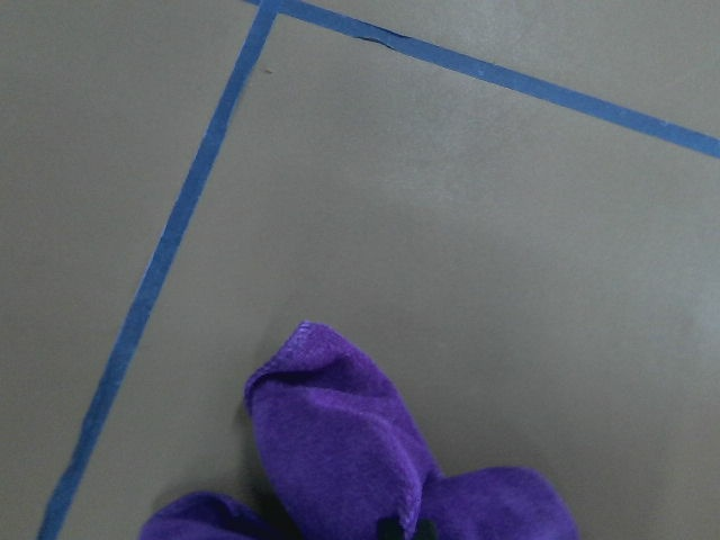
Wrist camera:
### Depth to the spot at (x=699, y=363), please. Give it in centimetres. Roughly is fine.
24 cm

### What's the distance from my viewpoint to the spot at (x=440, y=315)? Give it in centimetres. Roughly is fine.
24 cm

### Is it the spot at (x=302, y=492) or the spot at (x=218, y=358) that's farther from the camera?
the spot at (x=218, y=358)

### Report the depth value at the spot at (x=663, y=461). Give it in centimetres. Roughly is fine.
24 cm

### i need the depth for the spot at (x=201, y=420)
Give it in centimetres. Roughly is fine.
23 cm

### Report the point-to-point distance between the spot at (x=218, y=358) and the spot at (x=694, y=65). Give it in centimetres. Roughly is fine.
28 cm

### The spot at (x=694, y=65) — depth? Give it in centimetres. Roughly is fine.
27 cm

